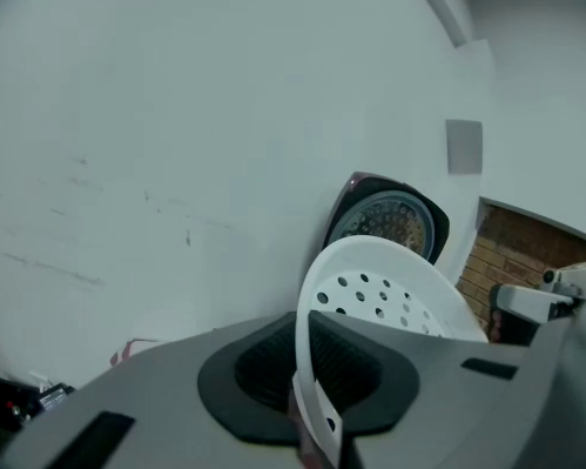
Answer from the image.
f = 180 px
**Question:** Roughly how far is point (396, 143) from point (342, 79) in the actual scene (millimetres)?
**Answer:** 231 millimeters

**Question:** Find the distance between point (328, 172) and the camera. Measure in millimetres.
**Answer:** 347 millimeters

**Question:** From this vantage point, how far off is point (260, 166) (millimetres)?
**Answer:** 286 millimeters

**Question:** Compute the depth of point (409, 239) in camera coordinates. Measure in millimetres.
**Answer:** 313 millimeters

